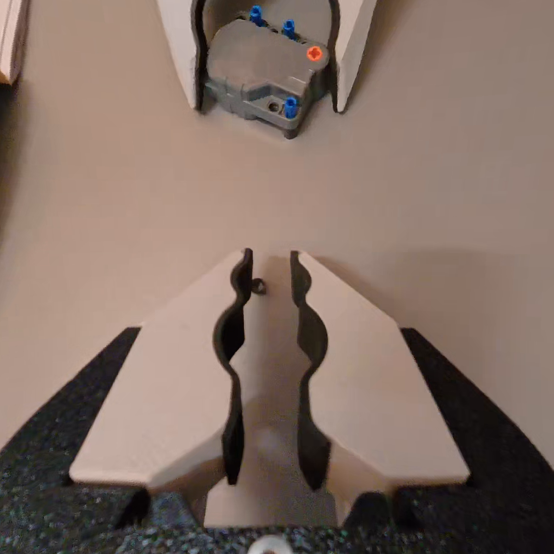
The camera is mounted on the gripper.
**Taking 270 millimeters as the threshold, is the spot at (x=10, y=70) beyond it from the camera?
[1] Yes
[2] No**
[2] No

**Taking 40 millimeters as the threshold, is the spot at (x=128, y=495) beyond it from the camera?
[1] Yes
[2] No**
[1] Yes

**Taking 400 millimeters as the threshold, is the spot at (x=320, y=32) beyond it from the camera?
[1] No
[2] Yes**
[1] No

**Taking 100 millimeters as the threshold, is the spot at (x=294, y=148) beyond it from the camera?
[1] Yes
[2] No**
[1] Yes

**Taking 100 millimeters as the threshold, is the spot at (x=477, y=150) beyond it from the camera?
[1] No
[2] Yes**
[2] Yes

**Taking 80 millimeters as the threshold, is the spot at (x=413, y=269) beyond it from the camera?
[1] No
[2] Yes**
[2] Yes

